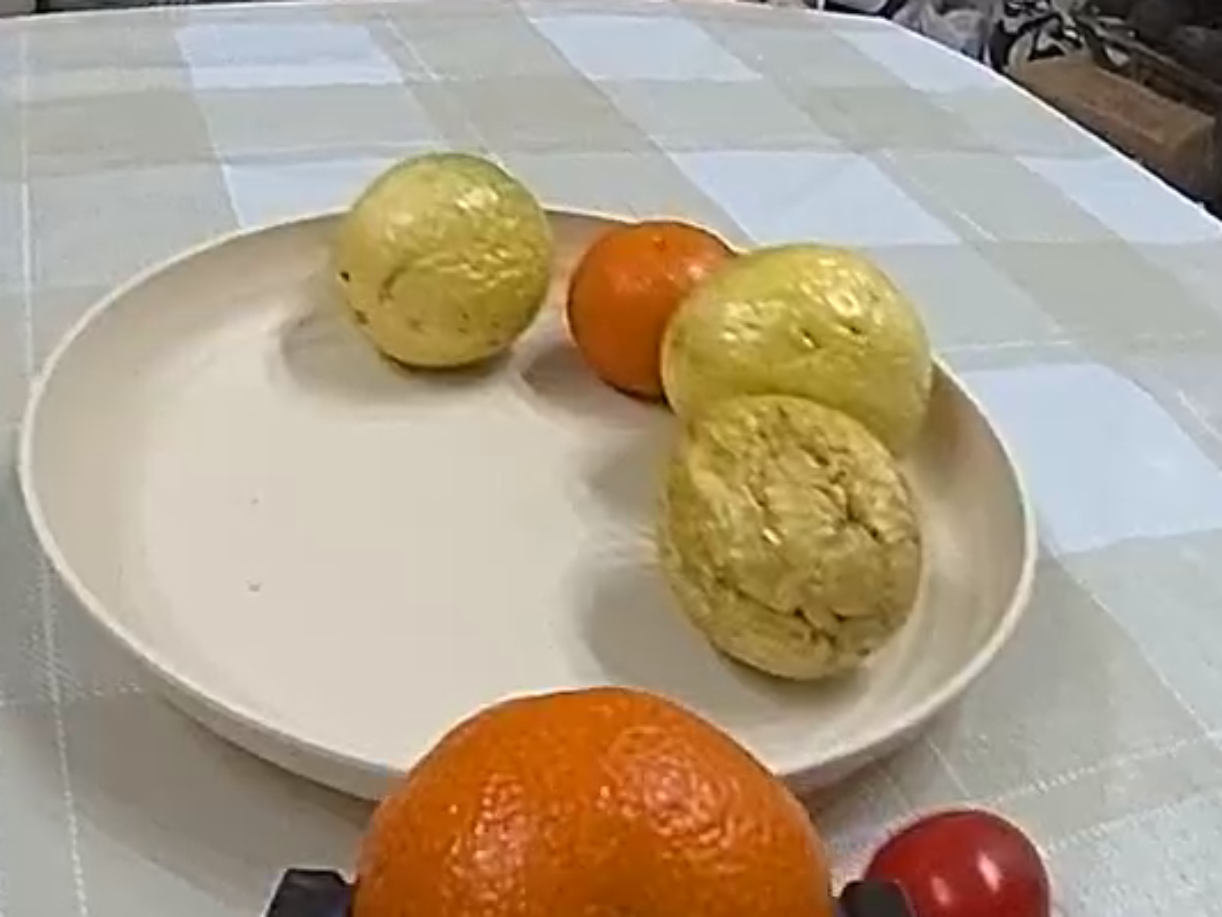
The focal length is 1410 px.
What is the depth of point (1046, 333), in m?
0.443
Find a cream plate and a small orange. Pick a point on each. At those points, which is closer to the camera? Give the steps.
Cream plate: at (257, 576), depth: about 29.1 cm
Small orange: at (645, 303), depth: about 35.0 cm
Depths: 29.1 < 35.0
Closer to the camera: cream plate
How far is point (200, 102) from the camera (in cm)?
50.1
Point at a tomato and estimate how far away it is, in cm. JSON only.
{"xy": [959, 895], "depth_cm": 21.5}
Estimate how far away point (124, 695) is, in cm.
26.3
